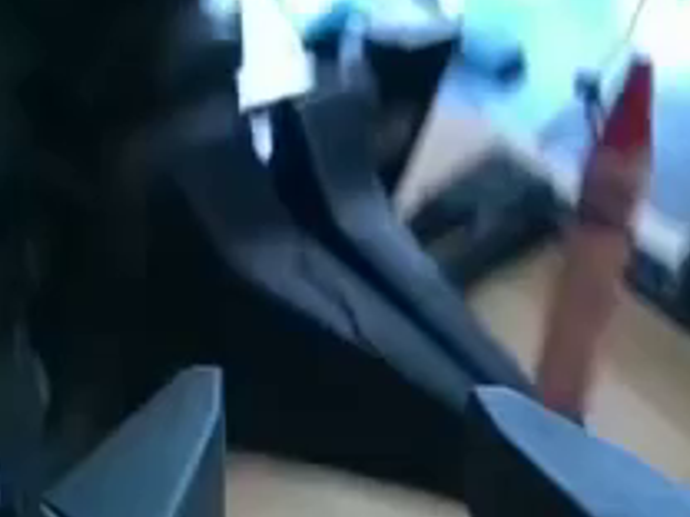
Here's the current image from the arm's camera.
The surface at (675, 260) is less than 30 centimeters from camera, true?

no

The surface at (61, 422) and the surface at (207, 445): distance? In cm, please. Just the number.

8.8

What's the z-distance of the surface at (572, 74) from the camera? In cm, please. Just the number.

237.0

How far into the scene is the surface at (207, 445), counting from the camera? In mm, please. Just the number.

88

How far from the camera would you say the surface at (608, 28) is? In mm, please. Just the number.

2453

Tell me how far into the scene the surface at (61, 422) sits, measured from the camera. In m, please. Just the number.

0.169

